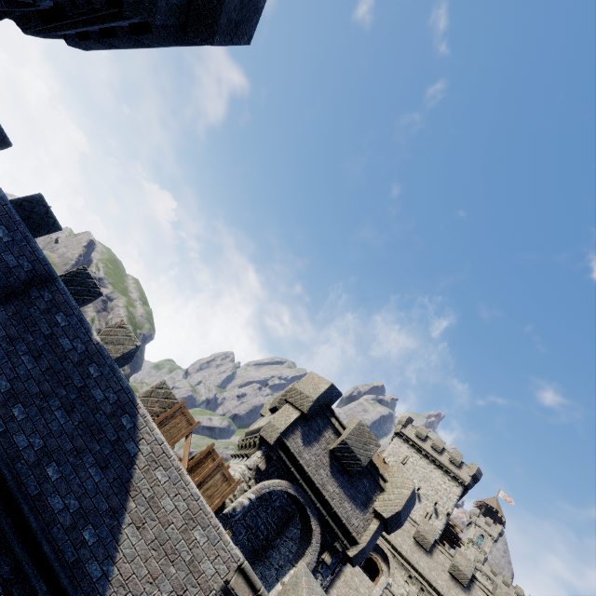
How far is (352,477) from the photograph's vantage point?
12.0 m

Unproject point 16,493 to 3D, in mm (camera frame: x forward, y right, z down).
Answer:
(5816, -5498, 3808)

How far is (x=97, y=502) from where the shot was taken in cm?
618

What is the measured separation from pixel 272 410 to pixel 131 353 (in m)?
7.25

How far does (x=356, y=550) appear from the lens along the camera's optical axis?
11.0 meters

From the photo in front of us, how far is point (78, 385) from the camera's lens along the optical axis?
6.97m

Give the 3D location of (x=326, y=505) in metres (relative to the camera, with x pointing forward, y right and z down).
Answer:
(11.45, 1.09, 7.96)

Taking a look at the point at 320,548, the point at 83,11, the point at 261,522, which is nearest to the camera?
the point at 83,11

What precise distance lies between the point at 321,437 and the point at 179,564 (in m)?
7.20

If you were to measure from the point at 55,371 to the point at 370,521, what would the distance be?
39.4 feet

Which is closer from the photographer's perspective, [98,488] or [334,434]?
[98,488]

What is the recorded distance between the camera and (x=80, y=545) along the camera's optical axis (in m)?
5.83

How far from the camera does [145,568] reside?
5.99 meters

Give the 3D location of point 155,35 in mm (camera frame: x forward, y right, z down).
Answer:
(8008, -3841, -7044)

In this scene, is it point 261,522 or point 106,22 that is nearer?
point 106,22

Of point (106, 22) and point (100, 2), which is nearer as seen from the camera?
point (100, 2)

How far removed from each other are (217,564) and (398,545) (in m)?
25.6

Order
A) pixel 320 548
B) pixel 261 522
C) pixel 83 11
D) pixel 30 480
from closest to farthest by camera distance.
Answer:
pixel 30 480 → pixel 83 11 → pixel 320 548 → pixel 261 522

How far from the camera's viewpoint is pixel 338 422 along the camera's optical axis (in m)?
13.1

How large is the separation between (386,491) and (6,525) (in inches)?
469

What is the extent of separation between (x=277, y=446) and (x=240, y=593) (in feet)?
18.3

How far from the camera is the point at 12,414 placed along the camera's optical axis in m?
6.34

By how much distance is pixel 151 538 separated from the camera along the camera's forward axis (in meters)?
6.21
